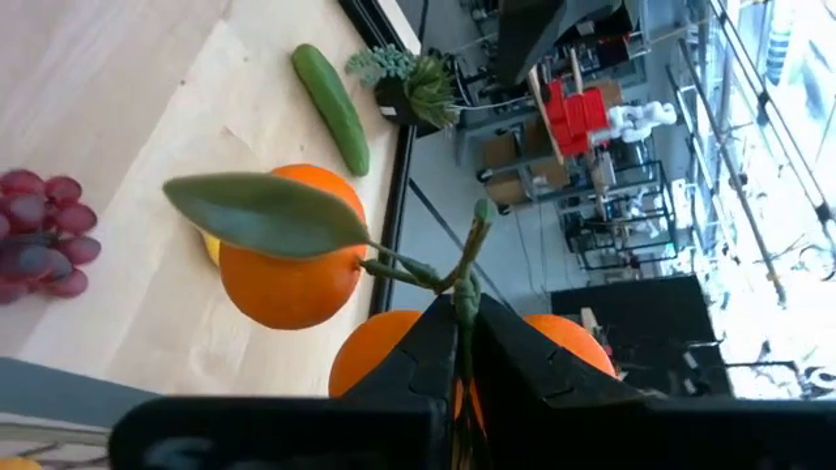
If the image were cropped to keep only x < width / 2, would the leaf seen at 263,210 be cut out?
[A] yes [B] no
[B]

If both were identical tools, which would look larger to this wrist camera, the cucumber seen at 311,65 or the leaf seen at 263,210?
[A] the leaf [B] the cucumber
[A]

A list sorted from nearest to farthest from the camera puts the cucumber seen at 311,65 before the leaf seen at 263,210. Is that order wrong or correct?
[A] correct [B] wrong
[B]

